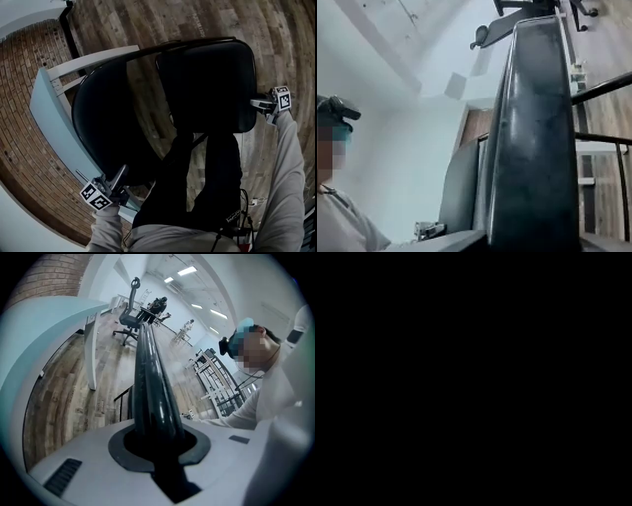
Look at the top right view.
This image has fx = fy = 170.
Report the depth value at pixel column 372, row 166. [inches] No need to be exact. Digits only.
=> 96
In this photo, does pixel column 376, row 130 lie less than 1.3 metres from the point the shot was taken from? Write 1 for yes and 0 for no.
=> 0
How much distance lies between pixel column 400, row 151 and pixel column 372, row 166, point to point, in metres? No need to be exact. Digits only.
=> 0.60
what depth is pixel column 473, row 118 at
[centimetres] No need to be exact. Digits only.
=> 223
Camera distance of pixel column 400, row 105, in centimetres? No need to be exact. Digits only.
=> 276
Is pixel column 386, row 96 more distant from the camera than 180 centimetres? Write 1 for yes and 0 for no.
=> 1
